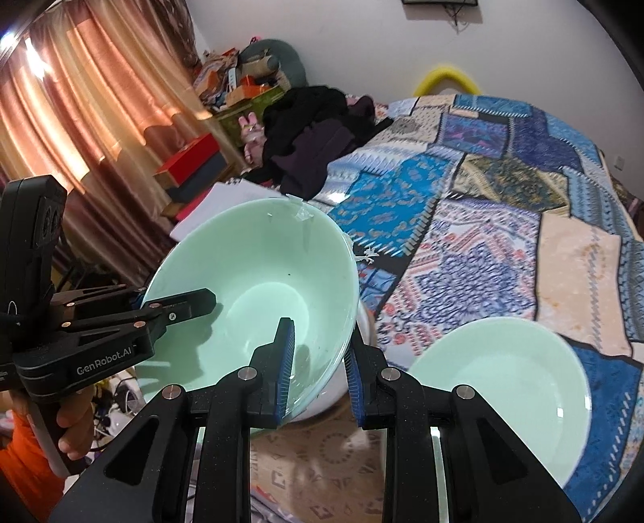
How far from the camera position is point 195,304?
0.473 ft

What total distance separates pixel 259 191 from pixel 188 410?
0.684m

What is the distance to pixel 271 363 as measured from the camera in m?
0.083

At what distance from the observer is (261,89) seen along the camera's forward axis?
1186 millimetres

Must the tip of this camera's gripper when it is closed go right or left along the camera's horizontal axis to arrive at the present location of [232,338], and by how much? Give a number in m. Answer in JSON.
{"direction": "left", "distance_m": 0.056}

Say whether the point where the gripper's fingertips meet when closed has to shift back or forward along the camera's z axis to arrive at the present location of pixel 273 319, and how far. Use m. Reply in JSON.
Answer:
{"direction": "forward", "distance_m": 0.023}

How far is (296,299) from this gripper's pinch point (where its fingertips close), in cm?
3.1

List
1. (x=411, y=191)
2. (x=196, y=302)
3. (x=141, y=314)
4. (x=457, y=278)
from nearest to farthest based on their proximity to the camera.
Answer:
(x=141, y=314), (x=196, y=302), (x=457, y=278), (x=411, y=191)

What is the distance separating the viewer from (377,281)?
0.283m

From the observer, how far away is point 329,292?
129mm

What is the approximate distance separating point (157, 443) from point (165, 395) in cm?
2.0

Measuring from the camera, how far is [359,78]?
3.838ft

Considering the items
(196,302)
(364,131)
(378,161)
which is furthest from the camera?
(364,131)

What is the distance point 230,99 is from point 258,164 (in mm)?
678

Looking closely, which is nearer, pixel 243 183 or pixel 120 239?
pixel 243 183

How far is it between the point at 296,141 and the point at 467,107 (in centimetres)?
50.6

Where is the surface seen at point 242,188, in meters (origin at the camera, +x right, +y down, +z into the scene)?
(-0.219, -0.241, 0.715)

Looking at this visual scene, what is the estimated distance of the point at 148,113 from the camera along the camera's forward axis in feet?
3.573

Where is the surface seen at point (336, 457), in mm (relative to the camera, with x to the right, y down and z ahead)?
(18, 156, 161)

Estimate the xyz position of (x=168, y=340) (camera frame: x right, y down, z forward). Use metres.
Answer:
(-0.096, 0.048, 0.139)

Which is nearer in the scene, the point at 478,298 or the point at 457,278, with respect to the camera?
the point at 478,298

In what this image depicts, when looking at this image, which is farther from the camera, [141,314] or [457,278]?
[457,278]

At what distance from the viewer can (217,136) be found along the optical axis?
1366 mm

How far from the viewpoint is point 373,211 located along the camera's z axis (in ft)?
1.194

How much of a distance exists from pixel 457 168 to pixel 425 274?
23.2cm

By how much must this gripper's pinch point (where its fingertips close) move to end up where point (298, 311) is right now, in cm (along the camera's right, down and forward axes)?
(-1.1, -1.0, 1.9)

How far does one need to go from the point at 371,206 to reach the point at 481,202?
0.174m
